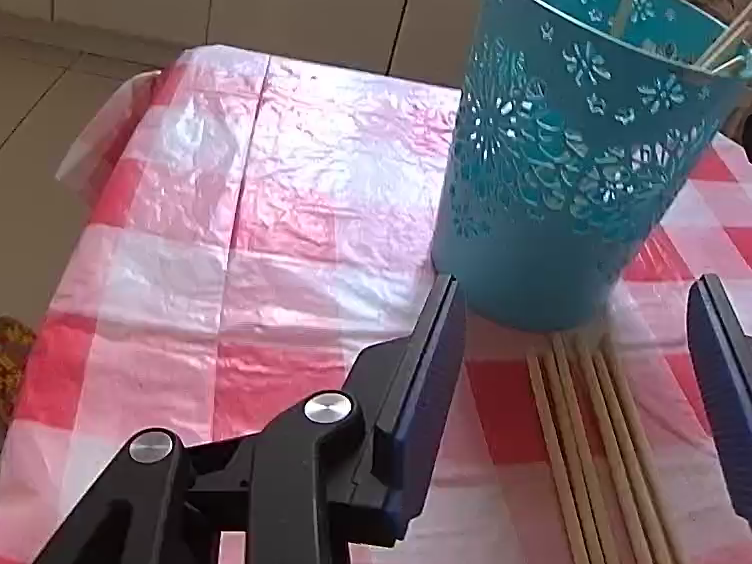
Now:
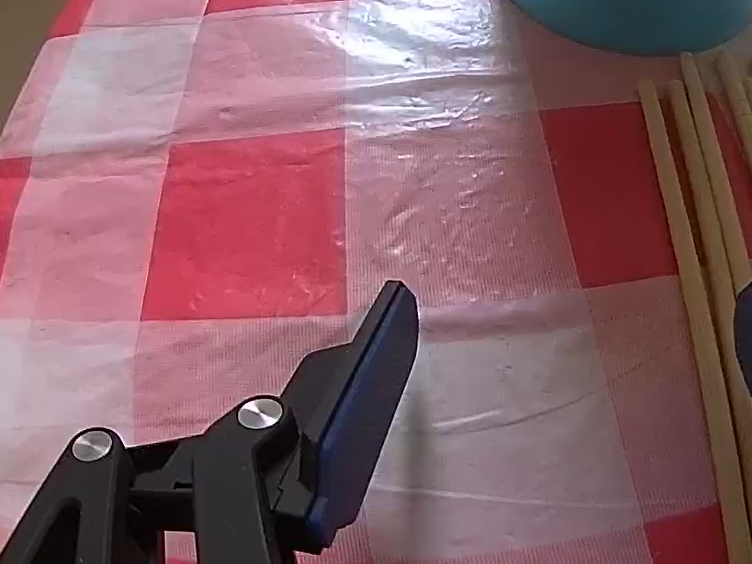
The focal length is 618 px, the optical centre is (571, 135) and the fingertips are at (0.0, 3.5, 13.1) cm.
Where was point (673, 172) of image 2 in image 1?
[546, 405]
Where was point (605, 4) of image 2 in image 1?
[511, 299]
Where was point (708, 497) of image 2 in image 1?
out of view
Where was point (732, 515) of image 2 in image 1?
out of view
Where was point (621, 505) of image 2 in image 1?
out of view
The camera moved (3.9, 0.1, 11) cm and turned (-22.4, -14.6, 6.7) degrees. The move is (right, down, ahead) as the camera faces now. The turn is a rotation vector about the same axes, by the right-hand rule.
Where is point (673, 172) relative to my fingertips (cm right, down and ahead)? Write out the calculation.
In image 1: (546, 405)
Lens distortion: significant, but it mostly cancels in the depth
With the camera's turn undone = (546, 405) rotated by (22.4, 14.6, -6.7) degrees = (719, 143)
Shift in x = 719 − 673 = 46 px
Pixels from centre = 719 − 571 = 148 px
Depth = (focal length × move right − pixels from centre × move ahead) / shift = (618 × 3.9 − 148 × 11) / 46 = (2410.2 − 1628) / 46 = 782.2 / 46 = 17.0 cm
Right of the camera = (x − centre x) × depth / focal length = (673 − 571) × 17.0 / 618 = 2.8 cm
Down from the camera = (y − centre y) × depth / focal length = (172 − 135) × 17.0 / 618 = 1.0 cm
Offset = (right, down, depth) − fingertips = (2.8, 1.0, 17.0) − (0.0, 3.5, 13.1) = (2.8, -2.5, 3.9) cm
Would closing now pinch that exact spot? no
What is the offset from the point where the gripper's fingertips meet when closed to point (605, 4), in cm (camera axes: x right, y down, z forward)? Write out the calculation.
In image 1: (511, 299)
Lens distortion: small
With the camera's turn undone = (511, 299) rotated by (22.4, 14.6, -6.7) degrees = (676, 49)
Shift in x = 676 − 605 = 71 px
Pixels from centre = 676 − 571 = 105 px
Depth = (focal length × move right − pixels from centre × move ahead) / shift = (618 × 3.9 − 105 × 11) / 71 = (2410.2 − 1155) / 71 = 1255.2 / 71 = 17.7 cm
Right of the camera = (x − centre x) × depth / focal length = (605 − 571) × 17.7 / 618 = 1.0 cm
Down from the camera = (y − centre y) × depth / focal length = (4 − 135) × 17.7 / 618 = -3.8 cm
Offset = (right, down, depth) − fingertips = (1.0, -3.8, 17.7) − (0.0, 3.5, 13.1) = (1.0, -7.3, 4.6) cm
Would closing now pinch that exact spot? no
